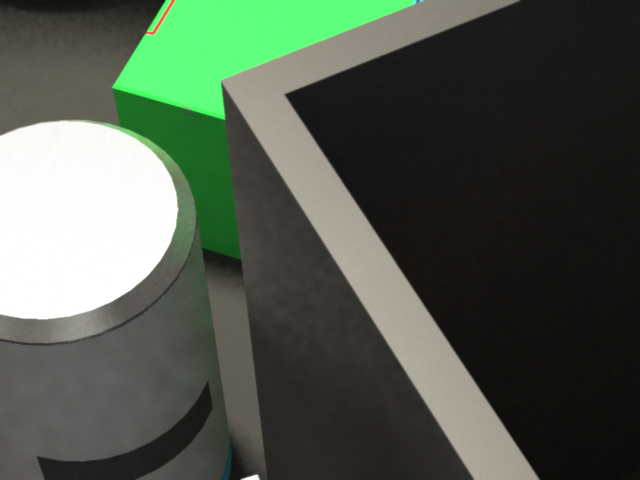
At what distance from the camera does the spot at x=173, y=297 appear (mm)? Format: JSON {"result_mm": 387}
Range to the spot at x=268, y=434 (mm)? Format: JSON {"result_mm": 371}
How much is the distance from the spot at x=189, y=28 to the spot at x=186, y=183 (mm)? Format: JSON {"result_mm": 110}
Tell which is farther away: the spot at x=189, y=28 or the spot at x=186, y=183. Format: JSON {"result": "spot at x=189, y=28"}
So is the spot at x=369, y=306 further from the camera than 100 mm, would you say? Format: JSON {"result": true}
